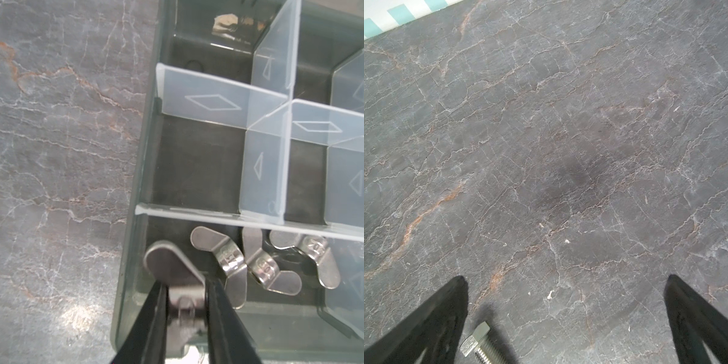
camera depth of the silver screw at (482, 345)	18 centimetres
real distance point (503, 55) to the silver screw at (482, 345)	30 centimetres
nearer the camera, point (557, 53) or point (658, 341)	Point (658, 341)
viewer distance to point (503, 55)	27 centimetres
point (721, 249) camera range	17 centimetres
